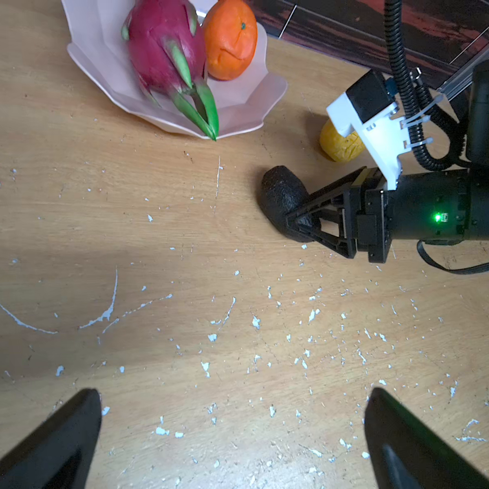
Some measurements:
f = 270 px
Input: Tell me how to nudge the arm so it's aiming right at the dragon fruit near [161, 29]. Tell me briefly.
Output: You'd go 5.9cm left and 14.2cm up.
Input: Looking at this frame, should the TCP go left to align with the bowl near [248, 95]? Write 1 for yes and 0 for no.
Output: 0
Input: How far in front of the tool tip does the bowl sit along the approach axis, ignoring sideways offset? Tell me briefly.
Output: Approximately 33.1cm.
